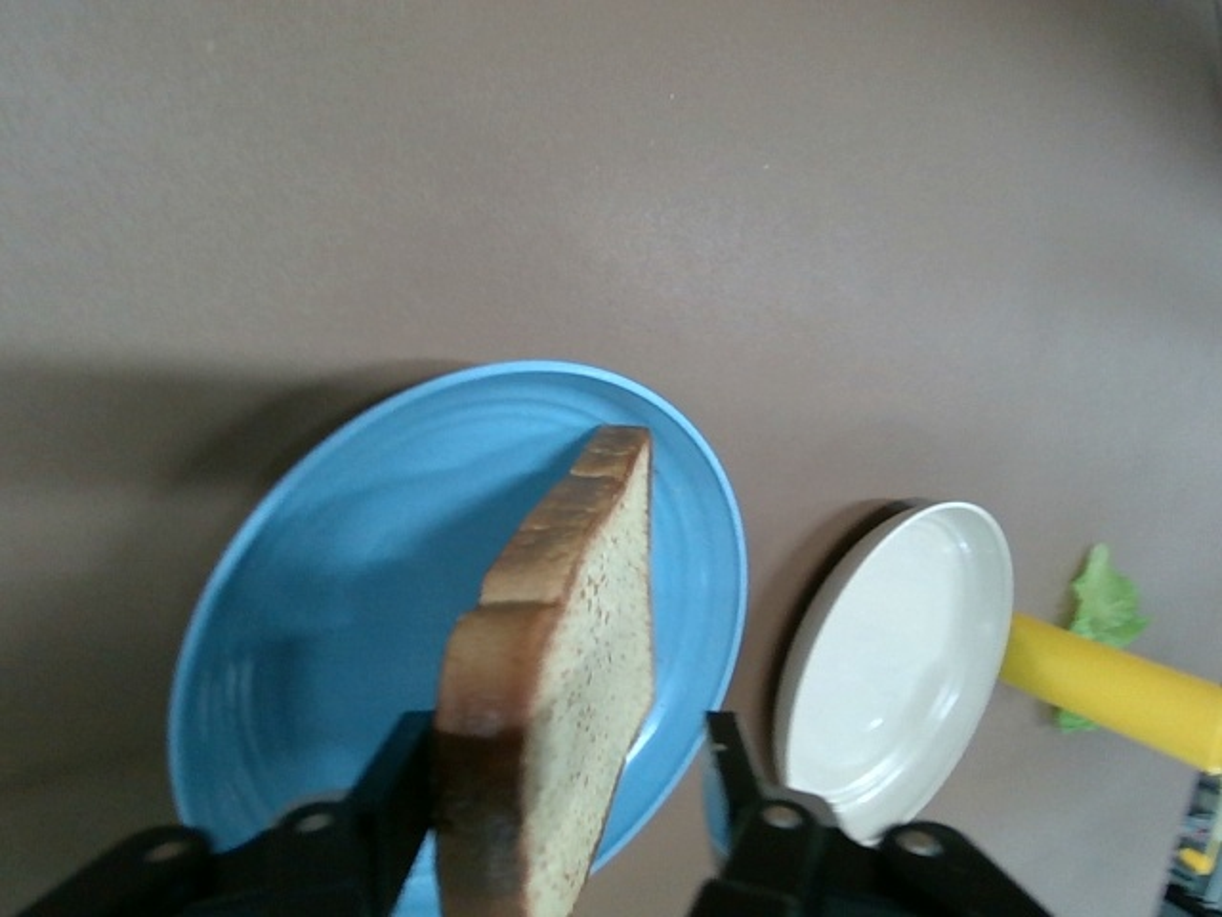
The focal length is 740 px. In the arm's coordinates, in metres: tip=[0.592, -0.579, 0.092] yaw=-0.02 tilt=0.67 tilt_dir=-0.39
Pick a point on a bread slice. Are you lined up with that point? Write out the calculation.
Bread slice: pixel (545, 696)
Spot straight below the gripper: (570, 746)
Gap right in the picture ≈ -0.012 m
Gap up in the picture ≈ 0.025 m
Picture right, in the arm's axes = (cos(yaw), sin(yaw)) = (cos(-0.02), sin(-0.02)) = (1.000, -0.020)
Picture up, in the arm's axes = (-sin(yaw), cos(yaw)) = (0.020, 1.000)
Move = gap right × picture right + gap up × picture up = -0.012 × (1.000, -0.020) + 0.025 × (0.020, 1.000) = (-0.011, 0.025) m
Target = tip + move = (0.592, -0.579) + (-0.011, 0.025) = (0.581, -0.554) m
Distance to move = √((-0.011)² + 0.025²) = 0.027 m
Lined up (within 0.02 m)? 0.027 ≥ 0.02, so no
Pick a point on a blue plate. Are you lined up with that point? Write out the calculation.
Blue plate: pixel (333, 600)
Spot straight below the gripper: (570, 746)
Gap right in the picture ≈ -0.024 m
Gap up in the picture ≈ 0.005 m
Picture right, in the arm's axes = (cos(yaw), sin(yaw)) = (cos(-0.02), sin(-0.02)) = (1.000, -0.020)
Picture up, in the arm's axes = (-sin(yaw), cos(yaw)) = (0.020, 1.000)
Move = gap right × picture right + gap up × picture up = -0.024 × (1.000, -0.020) + 0.005 × (0.020, 1.000) = (-0.024, 0.005) m
Target = tip + move = (0.592, -0.579) + (-0.024, 0.005) = (0.568, -0.574) m
Distance to move = √((-0.024)² + 0.005²) = 0.025 m
Lined up (within 0.02 m)? 0.025 ≥ 0.02, so no
